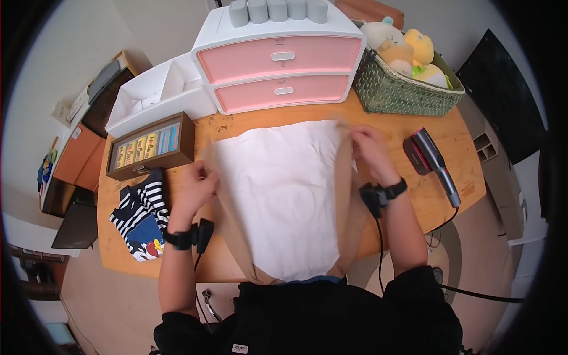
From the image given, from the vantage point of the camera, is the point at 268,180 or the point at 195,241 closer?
the point at 195,241

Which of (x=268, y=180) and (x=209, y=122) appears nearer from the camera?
(x=268, y=180)

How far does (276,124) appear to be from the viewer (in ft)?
1.476

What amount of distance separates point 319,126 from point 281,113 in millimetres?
106

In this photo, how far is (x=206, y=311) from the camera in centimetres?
80.7

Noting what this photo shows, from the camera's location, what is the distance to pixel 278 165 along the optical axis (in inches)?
16.39

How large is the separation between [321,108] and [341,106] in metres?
0.061

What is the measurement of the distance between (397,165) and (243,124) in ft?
1.401

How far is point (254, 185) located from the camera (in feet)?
1.324

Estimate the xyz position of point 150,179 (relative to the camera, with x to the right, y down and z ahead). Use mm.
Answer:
(-330, 9, 391)

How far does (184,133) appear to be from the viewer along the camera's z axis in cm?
39.1

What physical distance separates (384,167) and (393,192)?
0.052m

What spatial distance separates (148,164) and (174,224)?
22.1 cm

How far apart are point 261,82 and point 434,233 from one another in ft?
4.996

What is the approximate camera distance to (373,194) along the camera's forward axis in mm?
301

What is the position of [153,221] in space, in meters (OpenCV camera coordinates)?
(-0.288, 0.108, 0.344)

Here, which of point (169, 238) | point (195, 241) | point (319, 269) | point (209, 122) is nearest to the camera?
point (169, 238)

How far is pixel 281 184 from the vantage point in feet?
1.318

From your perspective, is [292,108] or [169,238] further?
[292,108]

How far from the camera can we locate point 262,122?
1.485ft

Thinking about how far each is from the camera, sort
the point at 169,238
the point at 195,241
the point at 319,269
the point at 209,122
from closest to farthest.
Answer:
the point at 169,238 < the point at 195,241 < the point at 319,269 < the point at 209,122

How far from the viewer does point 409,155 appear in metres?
0.404

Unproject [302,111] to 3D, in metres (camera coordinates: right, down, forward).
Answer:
(0.069, -0.172, 0.468)
